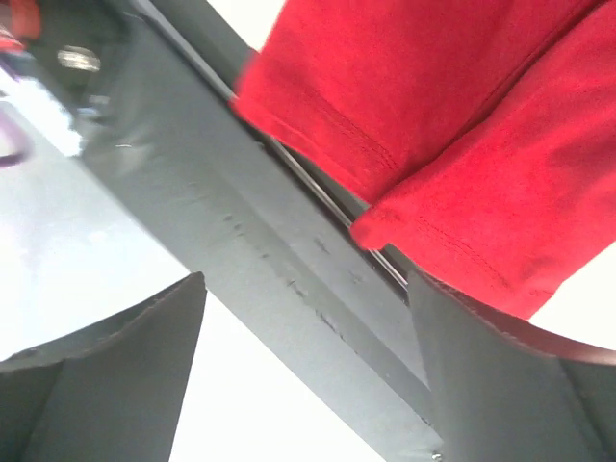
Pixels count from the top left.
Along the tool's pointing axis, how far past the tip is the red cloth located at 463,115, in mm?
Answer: About 88 mm, forward only.
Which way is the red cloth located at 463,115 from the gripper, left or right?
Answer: right
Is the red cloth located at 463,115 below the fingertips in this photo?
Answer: No.
